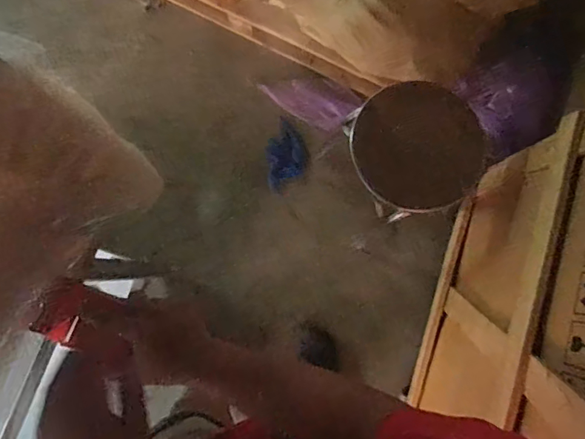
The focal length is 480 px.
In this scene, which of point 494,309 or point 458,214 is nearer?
point 494,309

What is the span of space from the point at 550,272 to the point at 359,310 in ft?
2.148

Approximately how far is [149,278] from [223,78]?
0.634m

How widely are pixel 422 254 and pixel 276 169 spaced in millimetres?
487

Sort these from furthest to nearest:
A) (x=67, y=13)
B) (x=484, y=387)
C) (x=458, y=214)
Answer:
1. (x=67, y=13)
2. (x=458, y=214)
3. (x=484, y=387)

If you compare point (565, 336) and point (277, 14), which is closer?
point (565, 336)

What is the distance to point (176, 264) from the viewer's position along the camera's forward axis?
4.342 ft

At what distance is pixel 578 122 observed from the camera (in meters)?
0.863

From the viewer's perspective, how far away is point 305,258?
1.426 metres

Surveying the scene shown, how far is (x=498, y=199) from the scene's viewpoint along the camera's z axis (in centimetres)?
112.9

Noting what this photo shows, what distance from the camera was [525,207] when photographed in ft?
3.141

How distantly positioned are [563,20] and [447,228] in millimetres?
596

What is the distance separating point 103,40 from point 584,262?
1.462 metres

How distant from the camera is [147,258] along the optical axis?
4.231 ft

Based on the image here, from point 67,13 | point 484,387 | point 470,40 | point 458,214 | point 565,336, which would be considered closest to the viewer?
point 565,336

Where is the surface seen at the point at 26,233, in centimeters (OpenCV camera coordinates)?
(-24.2, 1.0, 43.5)

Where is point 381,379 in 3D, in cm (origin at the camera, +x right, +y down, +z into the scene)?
(23.7, 41.7, 135.9)

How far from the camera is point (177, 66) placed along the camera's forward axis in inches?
58.50

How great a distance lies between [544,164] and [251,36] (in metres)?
0.902

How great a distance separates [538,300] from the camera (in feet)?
2.687

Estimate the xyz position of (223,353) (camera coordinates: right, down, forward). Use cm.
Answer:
(-18.9, 35.1, 135.2)

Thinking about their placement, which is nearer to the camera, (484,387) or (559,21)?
(484,387)

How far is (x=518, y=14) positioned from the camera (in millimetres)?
1070
